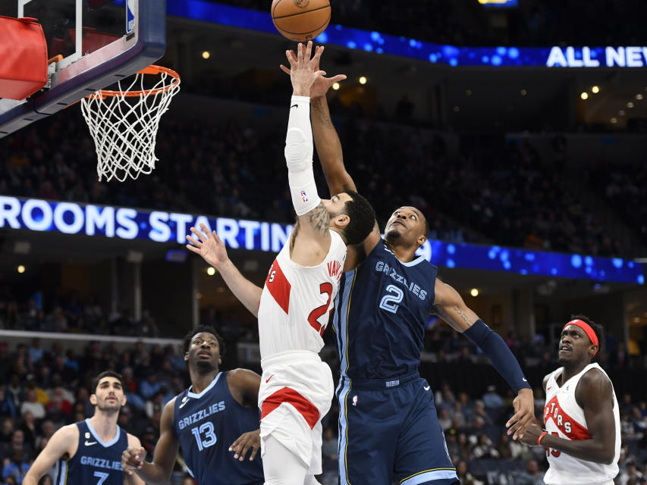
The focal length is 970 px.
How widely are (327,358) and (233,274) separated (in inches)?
588

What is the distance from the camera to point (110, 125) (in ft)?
25.2

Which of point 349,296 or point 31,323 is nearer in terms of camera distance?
point 349,296

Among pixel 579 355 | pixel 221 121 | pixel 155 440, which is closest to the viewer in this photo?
pixel 579 355

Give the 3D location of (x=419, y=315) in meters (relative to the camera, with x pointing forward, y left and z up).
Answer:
(5.29, -0.52, -0.40)

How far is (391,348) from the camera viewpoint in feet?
16.9

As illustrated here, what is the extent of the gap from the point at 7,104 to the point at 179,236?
12361mm

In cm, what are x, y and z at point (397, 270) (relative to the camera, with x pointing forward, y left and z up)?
(531, -41, -15)

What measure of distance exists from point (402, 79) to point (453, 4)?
3.17m

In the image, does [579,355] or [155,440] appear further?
[155,440]

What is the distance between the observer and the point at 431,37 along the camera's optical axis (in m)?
26.3

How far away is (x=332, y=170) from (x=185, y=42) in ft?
66.9

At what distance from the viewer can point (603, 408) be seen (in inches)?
249

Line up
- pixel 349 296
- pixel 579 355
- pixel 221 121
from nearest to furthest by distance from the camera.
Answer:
pixel 349 296
pixel 579 355
pixel 221 121

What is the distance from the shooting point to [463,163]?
26.4 m

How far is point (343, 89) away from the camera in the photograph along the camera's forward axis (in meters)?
29.2

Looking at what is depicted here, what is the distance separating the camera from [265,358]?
4.50 m

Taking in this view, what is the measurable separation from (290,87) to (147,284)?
7.37 metres

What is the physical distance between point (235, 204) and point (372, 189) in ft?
13.7

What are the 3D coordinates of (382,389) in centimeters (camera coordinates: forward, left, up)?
(511, -31, -78)

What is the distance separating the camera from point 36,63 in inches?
231

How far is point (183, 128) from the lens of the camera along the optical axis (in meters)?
22.4
